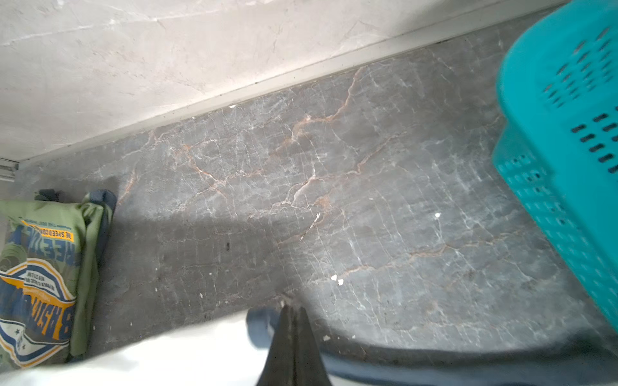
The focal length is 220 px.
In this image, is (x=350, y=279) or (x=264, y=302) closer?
(x=350, y=279)

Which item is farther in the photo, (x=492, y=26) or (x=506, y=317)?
(x=492, y=26)

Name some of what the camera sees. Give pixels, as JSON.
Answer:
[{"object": "teal basket", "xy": [568, 133]}]

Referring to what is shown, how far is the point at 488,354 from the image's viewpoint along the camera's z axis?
171mm

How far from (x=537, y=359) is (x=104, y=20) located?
447mm

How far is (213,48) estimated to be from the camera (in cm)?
23.4

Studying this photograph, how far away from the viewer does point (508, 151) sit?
0.153m

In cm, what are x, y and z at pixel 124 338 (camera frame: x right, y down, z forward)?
(-22.7, 18.0, 28.4)

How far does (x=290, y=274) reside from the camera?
0.229m

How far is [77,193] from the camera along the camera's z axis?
0.357 m

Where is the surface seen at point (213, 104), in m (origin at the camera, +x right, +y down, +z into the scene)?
(-0.115, -0.114, 0.295)

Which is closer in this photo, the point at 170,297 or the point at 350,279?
the point at 350,279

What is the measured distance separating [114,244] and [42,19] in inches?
9.88

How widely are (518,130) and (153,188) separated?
37.3 cm

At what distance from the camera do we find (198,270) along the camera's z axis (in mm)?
264

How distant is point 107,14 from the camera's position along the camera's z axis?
0.640 feet

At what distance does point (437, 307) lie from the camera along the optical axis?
0.186 meters

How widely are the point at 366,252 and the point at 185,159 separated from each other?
25.7cm
